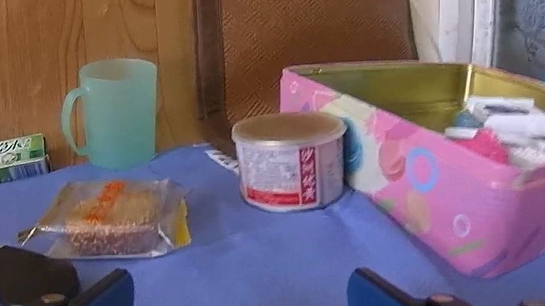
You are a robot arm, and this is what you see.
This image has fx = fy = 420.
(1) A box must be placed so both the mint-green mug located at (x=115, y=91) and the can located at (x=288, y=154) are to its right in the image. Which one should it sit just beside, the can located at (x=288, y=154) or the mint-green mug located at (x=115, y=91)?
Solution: the mint-green mug
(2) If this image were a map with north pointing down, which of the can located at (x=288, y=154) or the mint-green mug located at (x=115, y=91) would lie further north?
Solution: the can
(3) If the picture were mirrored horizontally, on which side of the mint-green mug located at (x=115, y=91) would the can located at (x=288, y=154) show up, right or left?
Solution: left
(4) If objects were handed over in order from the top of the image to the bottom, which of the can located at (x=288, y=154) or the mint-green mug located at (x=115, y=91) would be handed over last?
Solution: the can
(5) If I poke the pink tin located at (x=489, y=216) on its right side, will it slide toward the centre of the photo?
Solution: yes
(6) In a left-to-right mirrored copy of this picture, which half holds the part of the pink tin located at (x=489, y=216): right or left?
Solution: left
